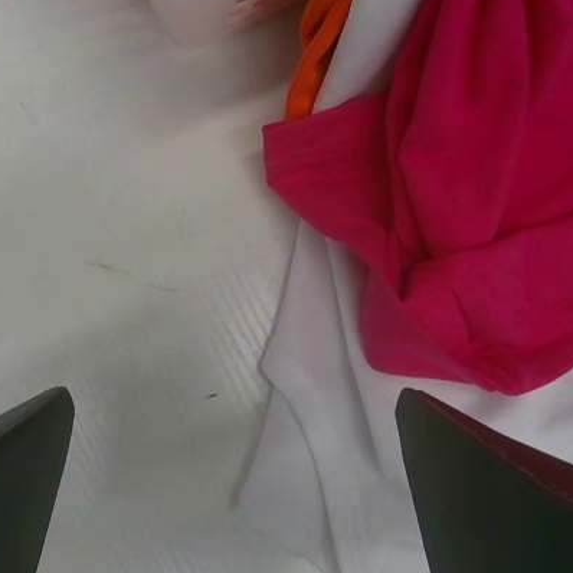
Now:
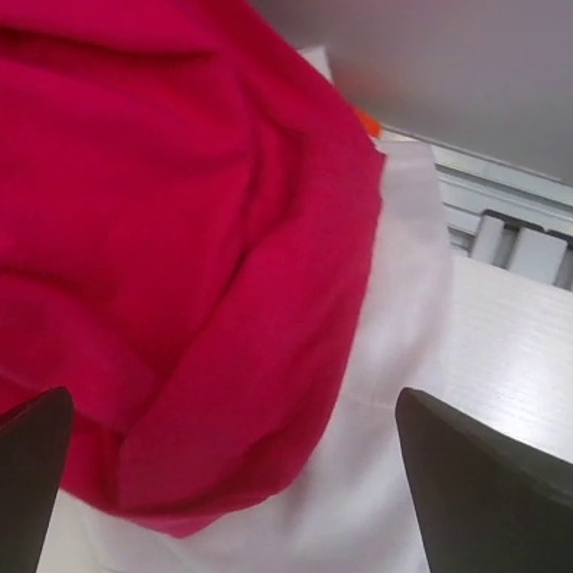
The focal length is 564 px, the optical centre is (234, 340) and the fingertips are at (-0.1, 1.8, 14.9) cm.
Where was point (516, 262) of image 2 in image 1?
out of view
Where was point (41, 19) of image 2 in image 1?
out of view
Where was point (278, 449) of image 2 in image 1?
[520, 365]
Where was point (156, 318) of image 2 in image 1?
[525, 187]
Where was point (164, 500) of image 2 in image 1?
[434, 329]
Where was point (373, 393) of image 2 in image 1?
out of view
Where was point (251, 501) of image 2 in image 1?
[484, 384]
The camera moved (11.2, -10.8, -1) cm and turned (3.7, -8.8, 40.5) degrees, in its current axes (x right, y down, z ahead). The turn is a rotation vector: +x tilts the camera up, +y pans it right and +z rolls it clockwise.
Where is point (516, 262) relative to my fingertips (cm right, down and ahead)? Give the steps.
In image 1: out of view, so can't triangulate
Depth: about 25.3 cm
Right of the camera = (x - centre x) * depth / focal length = (516 - 234) * 25.3 / 564 = 12.7 cm
Down from the camera = (y - centre y) * depth / focal length = (262 - 340) * 25.3 / 564 = -3.5 cm
From the fingertips = (right, down, depth) - fingertips = (12.7, -3.5, 25.3) - (-0.1, 1.8, 14.9) = (12.8, -5.3, 10.4) cm
Between the fingers? no
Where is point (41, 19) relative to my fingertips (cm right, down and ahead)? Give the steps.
In image 1: out of view, so can't triangulate
Depth: about 16.7 cm
Right of the camera = (x - centre x) * depth / focal length = (41 - 234) * 16.7 / 564 = -5.7 cm
Down from the camera = (y - centre y) * depth / focal length = (19 - 340) * 16.7 / 564 = -9.5 cm
From the fingertips = (right, down, depth) - fingertips = (-5.7, -9.5, 16.7) - (-0.1, 1.8, 14.9) = (-5.6, -11.3, 1.8) cm
Between the fingers? no
